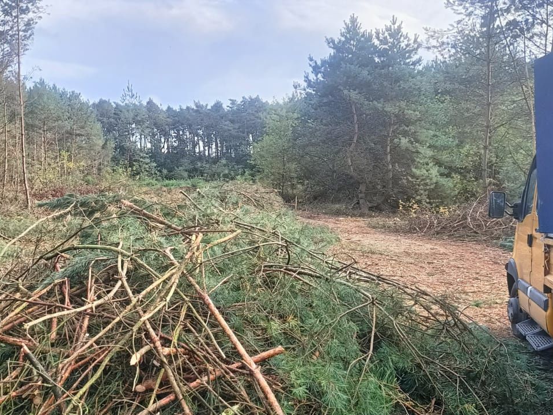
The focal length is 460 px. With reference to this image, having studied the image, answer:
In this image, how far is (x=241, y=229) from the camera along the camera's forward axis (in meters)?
4.44

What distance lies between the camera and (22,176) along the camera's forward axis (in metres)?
18.2

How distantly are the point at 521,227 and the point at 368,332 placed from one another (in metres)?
2.28

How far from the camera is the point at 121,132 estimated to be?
170 feet

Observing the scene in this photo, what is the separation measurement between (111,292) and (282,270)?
162 centimetres

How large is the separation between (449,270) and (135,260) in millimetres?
8005

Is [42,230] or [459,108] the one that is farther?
[459,108]

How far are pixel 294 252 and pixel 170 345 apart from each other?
1992 millimetres

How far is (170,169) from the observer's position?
170 ft

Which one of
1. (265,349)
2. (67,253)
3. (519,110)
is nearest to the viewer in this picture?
(265,349)

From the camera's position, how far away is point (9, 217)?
40.4 feet

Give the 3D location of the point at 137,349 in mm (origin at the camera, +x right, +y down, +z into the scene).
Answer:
(-811, 832, 2622)

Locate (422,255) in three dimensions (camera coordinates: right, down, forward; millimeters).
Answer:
(3430, 1142, 11739)

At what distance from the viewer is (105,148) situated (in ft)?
137

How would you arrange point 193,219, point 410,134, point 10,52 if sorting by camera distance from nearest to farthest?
point 193,219, point 10,52, point 410,134

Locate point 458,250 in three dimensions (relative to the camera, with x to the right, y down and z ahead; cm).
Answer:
(454, 110, 1260)

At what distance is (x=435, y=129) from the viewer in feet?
75.7

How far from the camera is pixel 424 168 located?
70.1ft

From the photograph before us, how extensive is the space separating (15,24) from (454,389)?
16.6 meters

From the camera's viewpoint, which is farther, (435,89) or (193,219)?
(435,89)

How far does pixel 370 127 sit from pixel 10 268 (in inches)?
834

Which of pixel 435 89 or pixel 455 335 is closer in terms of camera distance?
pixel 455 335

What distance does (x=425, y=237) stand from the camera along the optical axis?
15.2m
